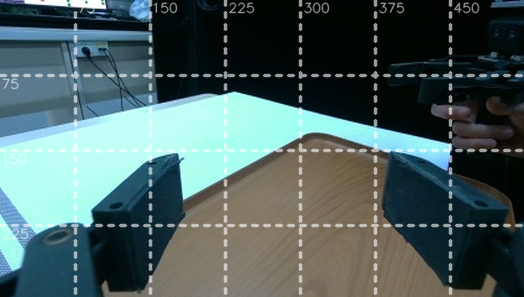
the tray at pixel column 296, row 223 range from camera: 25.9 centimetres
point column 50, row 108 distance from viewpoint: 143.9 centimetres
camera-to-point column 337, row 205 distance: 29.0 centimetres
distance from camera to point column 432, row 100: 24.4 centimetres
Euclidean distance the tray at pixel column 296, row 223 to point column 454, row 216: 20.0 centimetres
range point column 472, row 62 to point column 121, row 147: 45.5 centimetres
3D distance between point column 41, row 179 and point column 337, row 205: 32.7 centimetres
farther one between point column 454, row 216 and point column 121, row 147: point column 121, row 147
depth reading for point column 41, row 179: 29.2 centimetres
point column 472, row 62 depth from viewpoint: 29.9 centimetres
